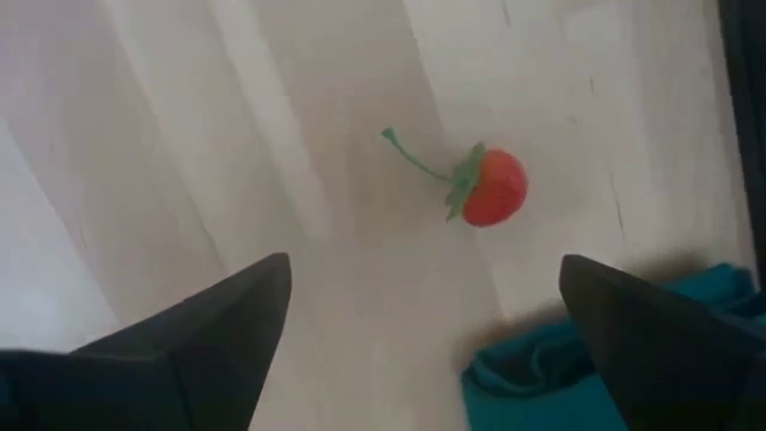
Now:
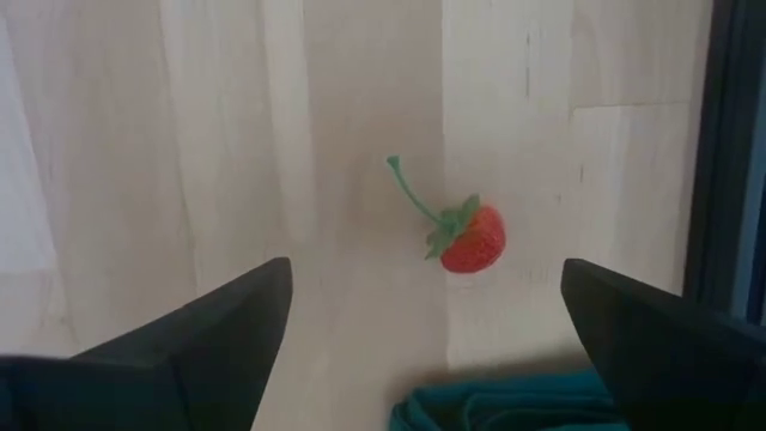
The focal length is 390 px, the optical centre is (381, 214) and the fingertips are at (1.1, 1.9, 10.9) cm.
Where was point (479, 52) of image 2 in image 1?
out of view
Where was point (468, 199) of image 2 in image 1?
[473, 150]
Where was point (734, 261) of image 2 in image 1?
out of view
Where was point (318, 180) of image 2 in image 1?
[322, 174]
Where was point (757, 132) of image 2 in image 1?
out of view
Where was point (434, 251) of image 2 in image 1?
[455, 210]
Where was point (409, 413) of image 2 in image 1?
[477, 374]
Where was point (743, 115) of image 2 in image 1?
out of view
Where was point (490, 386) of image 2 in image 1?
[551, 333]
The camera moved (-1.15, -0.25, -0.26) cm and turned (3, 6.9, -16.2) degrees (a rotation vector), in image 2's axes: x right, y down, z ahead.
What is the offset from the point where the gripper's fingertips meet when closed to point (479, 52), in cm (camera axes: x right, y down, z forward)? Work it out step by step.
Same point in image 1: out of view, so can't triangulate
Depth by eye: about 14.1 cm
Right of the camera = (x - centre x) * depth / focal length = (479 - 381) * 14.1 / 390 = 3.5 cm
Down from the camera = (y - centre y) * depth / focal length = (52 - 214) * 14.1 / 390 = -5.9 cm
From the fingertips = (right, down, depth) - fingertips = (3.5, -5.9, 14.1) - (1.1, 1.9, 10.9) = (2.4, -7.8, 3.2) cm
Would closing now pinch that exact spot? no
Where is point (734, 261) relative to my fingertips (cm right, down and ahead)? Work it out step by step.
Same point in image 1: out of view, so can't triangulate
Depth by eye: about 14.8 cm
Right of the camera: about 13.6 cm
Down from the camera: about 1.8 cm
From the fingertips = (right, down, depth) - fingertips = (13.6, 1.8, 14.8) - (1.1, 1.9, 10.9) = (12.5, -0.1, 3.9) cm
Would closing now pinch that exact spot? no
